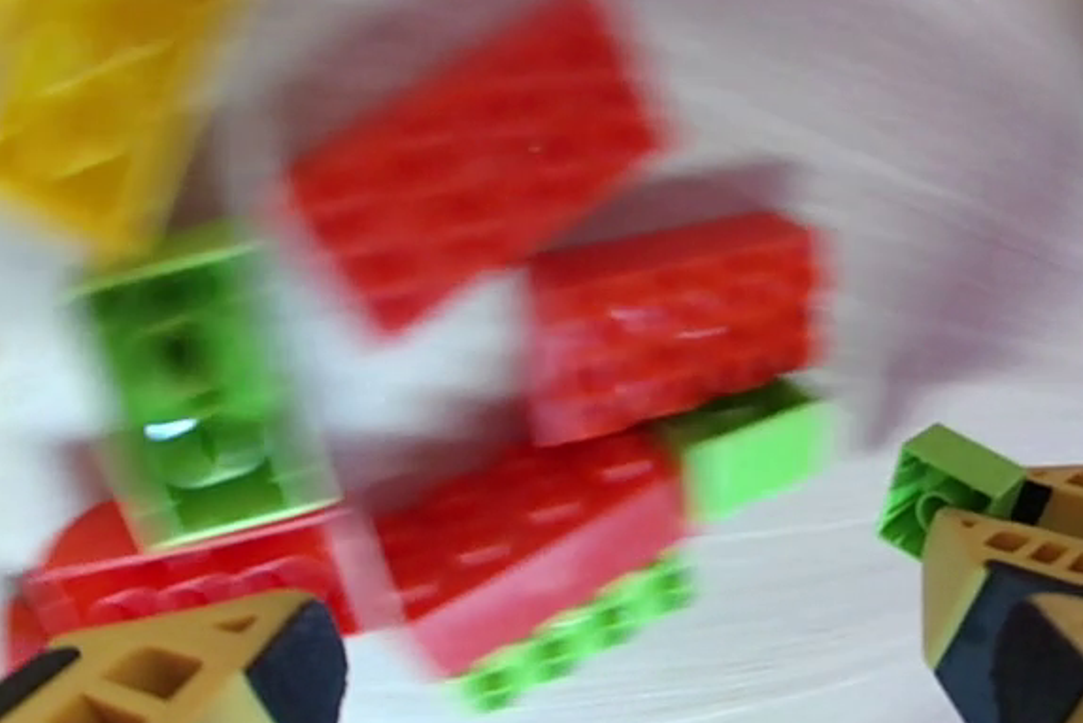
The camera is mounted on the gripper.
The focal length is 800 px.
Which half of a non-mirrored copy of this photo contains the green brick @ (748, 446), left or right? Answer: Right.
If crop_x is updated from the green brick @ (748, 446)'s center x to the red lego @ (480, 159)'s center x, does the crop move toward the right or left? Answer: Left.
